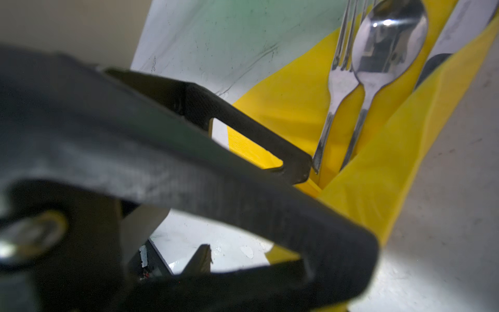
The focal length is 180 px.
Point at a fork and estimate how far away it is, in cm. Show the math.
Pixel: (342, 81)
Opposite edges: (328, 85), (353, 90)
Apparent span = √((353 − 328)² + (90 − 85)²) = 25 px
Real span ≈ 1.8 cm
Distance = focal length × real span / apparent span = 180 × 1.8 / 25 = 13.0 cm
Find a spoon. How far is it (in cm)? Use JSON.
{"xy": [390, 37], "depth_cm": 10.1}
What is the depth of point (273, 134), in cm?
9.7
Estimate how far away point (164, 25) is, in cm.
31.0
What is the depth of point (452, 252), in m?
0.093
